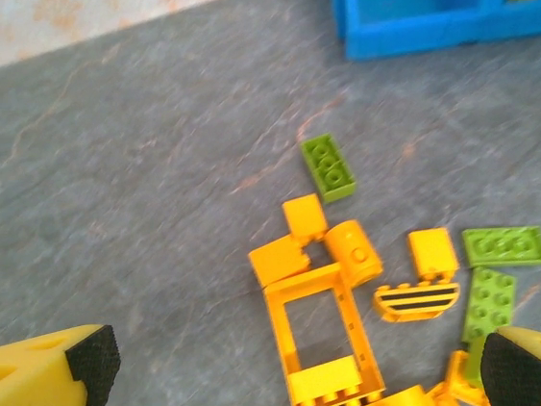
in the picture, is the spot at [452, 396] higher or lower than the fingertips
Lower
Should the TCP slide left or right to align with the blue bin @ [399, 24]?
Right
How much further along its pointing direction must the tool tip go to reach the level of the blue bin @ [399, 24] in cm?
37.1cm
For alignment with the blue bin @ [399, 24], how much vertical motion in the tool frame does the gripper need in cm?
7.0cm up
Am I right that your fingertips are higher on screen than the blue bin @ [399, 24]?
No
